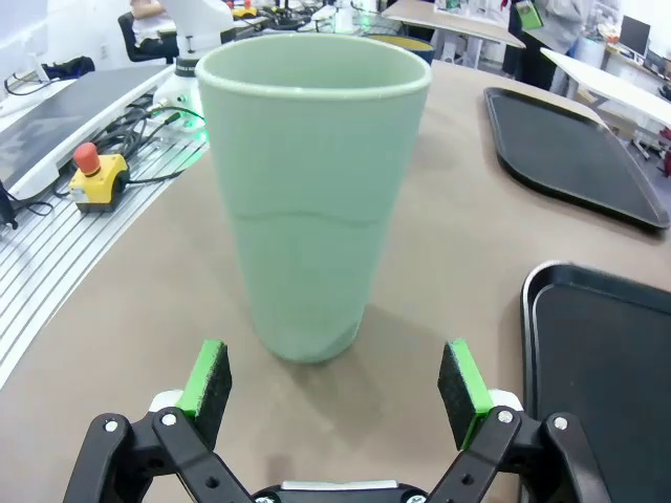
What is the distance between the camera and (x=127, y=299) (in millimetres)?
239

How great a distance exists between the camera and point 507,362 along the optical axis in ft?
0.738

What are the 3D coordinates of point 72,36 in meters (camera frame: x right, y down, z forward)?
(-1.975, -1.681, 1.976)

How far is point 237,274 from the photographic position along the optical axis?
263 mm

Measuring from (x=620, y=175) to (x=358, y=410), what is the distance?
514mm

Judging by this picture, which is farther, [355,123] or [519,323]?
[519,323]

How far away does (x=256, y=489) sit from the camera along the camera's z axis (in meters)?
0.163

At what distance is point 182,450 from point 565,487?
92mm

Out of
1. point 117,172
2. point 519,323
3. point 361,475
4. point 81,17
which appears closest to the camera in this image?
point 361,475

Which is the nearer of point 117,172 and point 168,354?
point 168,354

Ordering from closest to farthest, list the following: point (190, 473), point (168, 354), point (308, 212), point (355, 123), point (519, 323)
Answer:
point (190, 473)
point (355, 123)
point (308, 212)
point (168, 354)
point (519, 323)

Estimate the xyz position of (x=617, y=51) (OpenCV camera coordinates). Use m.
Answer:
(2.705, -2.019, 2.534)

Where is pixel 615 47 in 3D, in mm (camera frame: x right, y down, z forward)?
(2860, -2186, 2676)

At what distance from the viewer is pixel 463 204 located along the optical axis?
34.3cm

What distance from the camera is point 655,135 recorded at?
106.52 inches

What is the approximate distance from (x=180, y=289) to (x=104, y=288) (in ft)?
0.207

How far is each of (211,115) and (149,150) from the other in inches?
25.78

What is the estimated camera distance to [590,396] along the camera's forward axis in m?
0.201

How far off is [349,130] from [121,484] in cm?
11.6

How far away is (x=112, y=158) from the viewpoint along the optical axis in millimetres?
512

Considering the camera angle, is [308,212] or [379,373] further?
[379,373]

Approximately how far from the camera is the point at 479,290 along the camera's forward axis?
267mm

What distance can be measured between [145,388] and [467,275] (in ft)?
0.772
